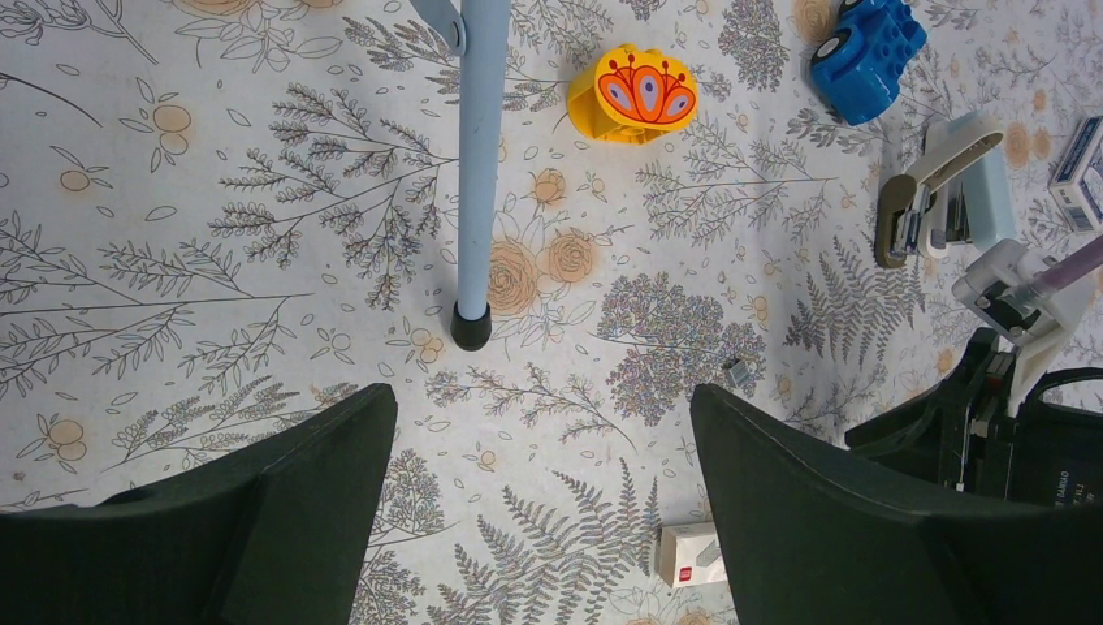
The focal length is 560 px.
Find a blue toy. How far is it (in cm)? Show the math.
Location: (860, 59)
Edges: (831, 38), (900, 75)
Size in pixels = √((900 - 831)² + (75 - 38)²) = 78 px
True size ≈ 5.0 cm
Distance = focal length × true size / size in pixels = 560 × 5.0 / 78 = 35.9 cm
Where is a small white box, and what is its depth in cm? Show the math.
Location: (691, 560)
Edges: (685, 525), (694, 584)
Size in pixels = √((694 - 685)² + (584 - 525)²) = 60 px
True size ≈ 3.5 cm
Distance = focal length × true size / size in pixels = 560 × 3.5 / 60 = 32.7 cm
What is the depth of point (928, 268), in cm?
44.2
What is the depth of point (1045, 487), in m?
0.270
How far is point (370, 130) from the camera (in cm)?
26.0
